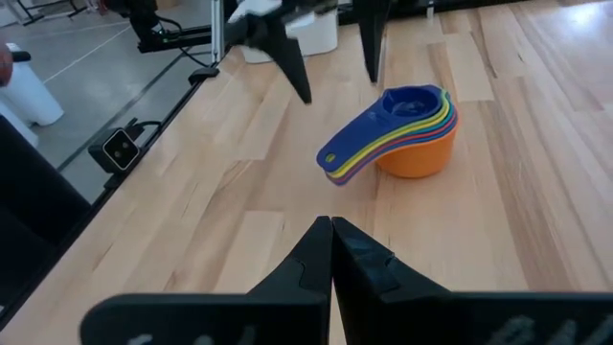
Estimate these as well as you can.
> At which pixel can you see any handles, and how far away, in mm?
(346, 152), 270 millimeters
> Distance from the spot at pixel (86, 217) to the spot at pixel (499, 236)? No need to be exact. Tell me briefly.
Around 448 millimeters, point to point.
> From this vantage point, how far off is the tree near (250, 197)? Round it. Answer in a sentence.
This image doesn't seem to have a tree in it.
